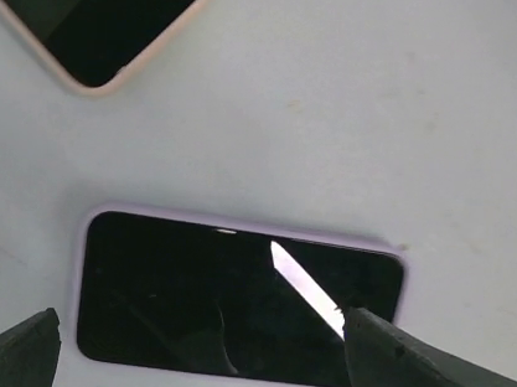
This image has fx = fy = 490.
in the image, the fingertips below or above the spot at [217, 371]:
above
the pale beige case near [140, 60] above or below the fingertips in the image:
above
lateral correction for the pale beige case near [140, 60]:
left
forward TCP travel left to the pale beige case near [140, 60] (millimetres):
107
